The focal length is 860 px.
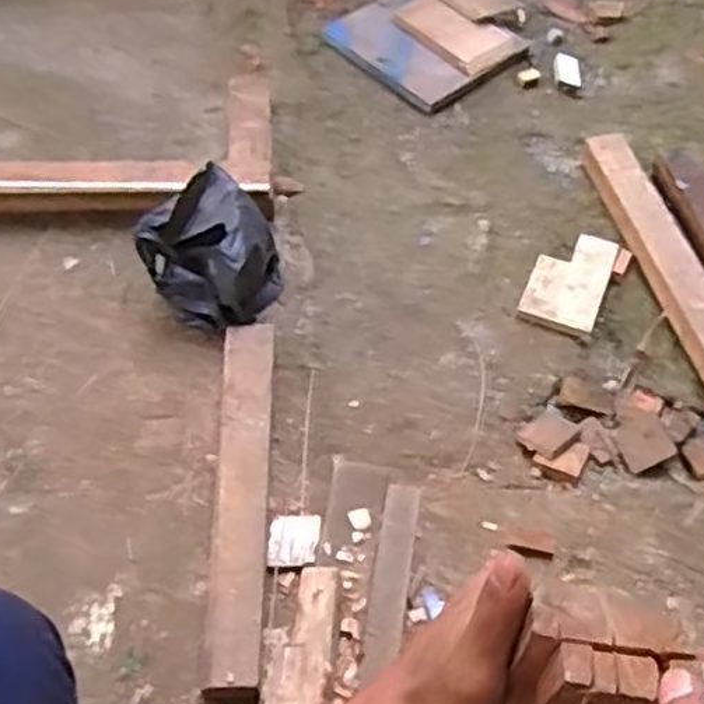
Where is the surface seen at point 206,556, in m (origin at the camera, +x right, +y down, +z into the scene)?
(-0.160, 0.227, 0.941)

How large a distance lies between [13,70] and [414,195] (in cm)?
70.5

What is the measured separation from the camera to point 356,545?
918 millimetres

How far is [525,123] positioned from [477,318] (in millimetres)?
409

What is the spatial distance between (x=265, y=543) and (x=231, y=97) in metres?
0.720

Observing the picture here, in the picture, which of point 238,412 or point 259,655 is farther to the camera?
point 238,412

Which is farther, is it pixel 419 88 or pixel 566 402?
pixel 419 88

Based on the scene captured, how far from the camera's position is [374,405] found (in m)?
1.095

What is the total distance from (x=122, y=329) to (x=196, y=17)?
66.0 cm

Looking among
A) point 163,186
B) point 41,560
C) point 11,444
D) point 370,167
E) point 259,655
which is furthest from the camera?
point 370,167

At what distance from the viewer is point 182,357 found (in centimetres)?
112.8

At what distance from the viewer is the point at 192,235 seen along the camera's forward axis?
1.108 metres

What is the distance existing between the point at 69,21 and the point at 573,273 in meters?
0.988

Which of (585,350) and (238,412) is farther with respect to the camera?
(585,350)

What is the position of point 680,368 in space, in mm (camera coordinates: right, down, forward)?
(431, 24, 1123)

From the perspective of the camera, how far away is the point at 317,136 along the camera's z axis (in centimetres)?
135.7

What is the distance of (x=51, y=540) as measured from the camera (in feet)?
3.169

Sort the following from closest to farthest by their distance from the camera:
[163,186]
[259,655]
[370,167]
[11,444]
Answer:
[259,655], [11,444], [163,186], [370,167]

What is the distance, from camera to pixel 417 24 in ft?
4.866

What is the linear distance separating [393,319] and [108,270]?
0.393 metres

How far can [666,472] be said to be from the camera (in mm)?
1050

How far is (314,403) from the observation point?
1071 mm

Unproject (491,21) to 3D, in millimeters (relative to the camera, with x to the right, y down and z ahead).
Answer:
(235, -544, 1486)
